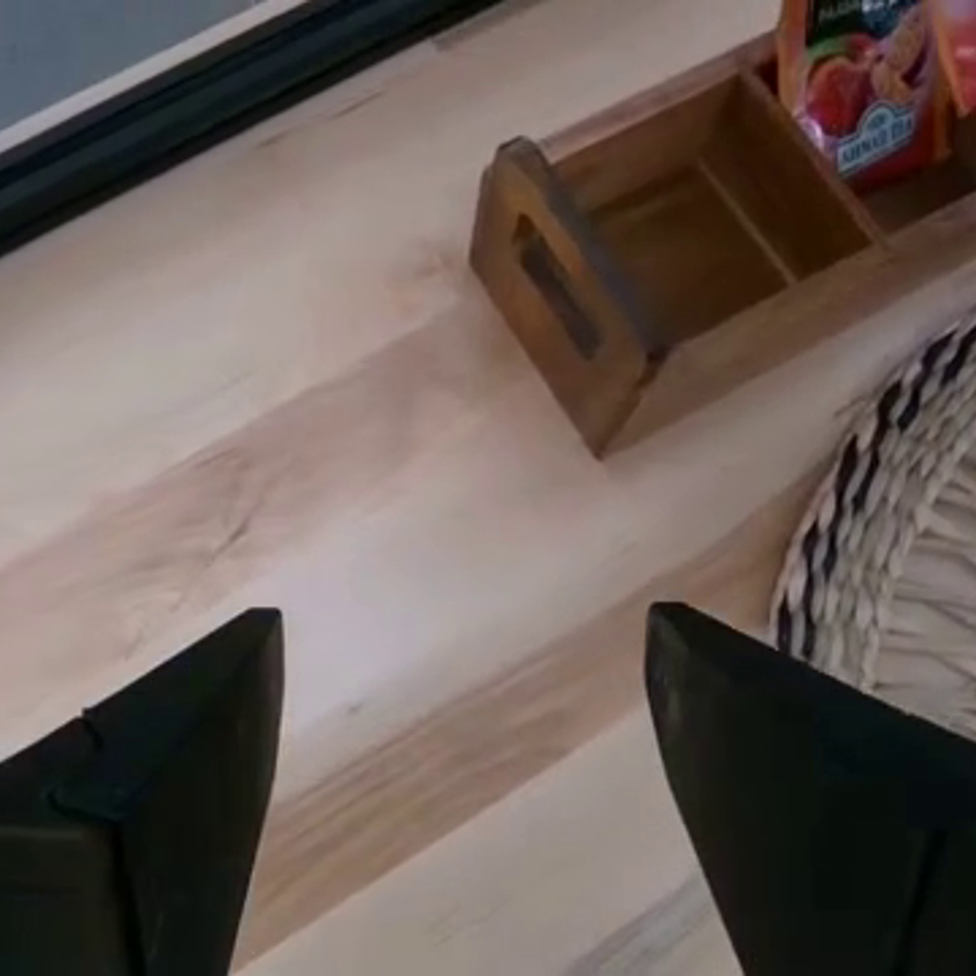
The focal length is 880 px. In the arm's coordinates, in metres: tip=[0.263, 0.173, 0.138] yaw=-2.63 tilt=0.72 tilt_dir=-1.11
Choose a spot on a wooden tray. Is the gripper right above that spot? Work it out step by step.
Wooden tray: at (684, 253)
Going straight down, the gripper lands at: (410, 752)
Offset right in the image ≈ 0.086 m
Offset up in the image ≈ 0.148 m
Image right, in the arm's axes = (cos(yaw), sin(yaw)) = (cos(-2.63), sin(-2.63)) = (-0.872, -0.490)
Image up, in the arm's axes = (-sin(yaw), cos(yaw)) = (0.490, -0.872)
Move = offset right × image right + offset up × image up = 0.086 × (-0.872, -0.490) + 0.148 × (0.490, -0.872) = (-0.002, -0.171) m
New position = tip + move = (0.263, 0.173) + (-0.002, -0.171) = (0.261, 0.002) m
Distance to move = √((-0.002)² + (-0.171)²) = 0.171 m
Lined up (within 0.02 m)? 0.171 ≥ 0.02, so no
